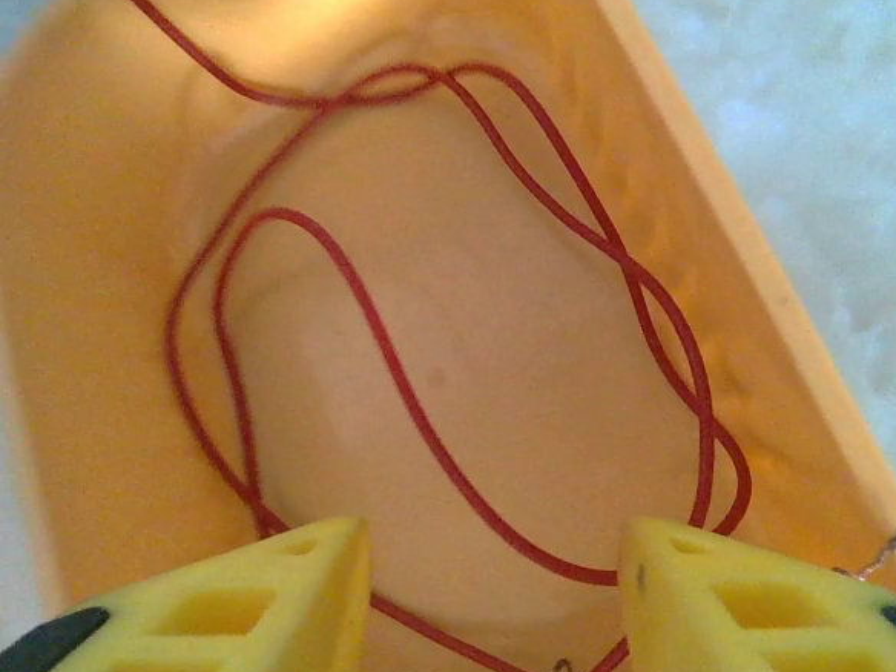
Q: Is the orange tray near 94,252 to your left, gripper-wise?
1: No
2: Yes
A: 2
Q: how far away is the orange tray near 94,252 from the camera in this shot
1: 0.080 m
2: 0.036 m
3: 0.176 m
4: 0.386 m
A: 3
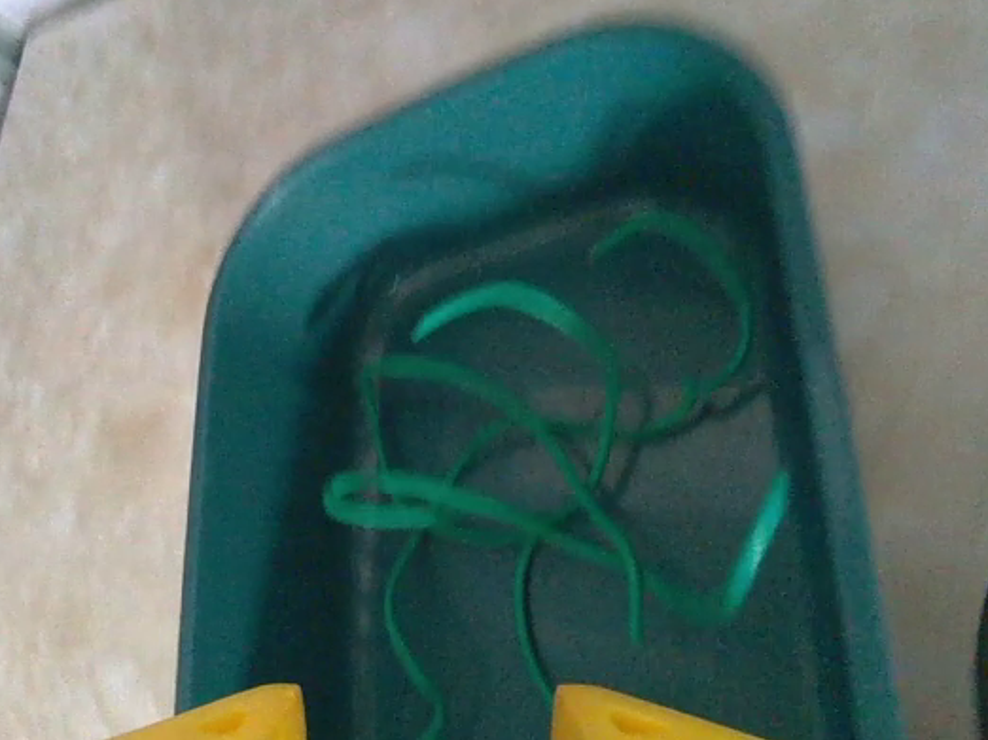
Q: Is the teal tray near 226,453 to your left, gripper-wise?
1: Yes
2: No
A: 1
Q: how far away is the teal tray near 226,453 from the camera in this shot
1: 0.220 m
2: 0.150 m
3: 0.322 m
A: 1
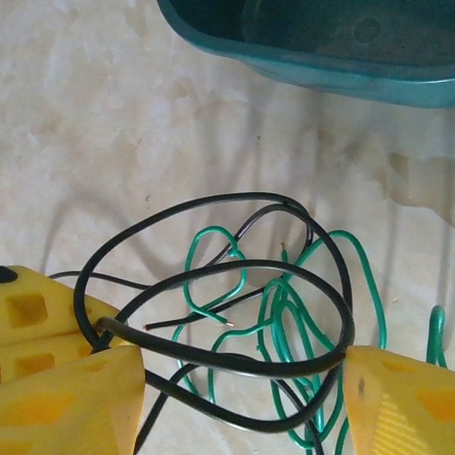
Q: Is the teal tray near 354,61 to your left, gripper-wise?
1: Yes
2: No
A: 2
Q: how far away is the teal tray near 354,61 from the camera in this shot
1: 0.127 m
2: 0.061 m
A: 1
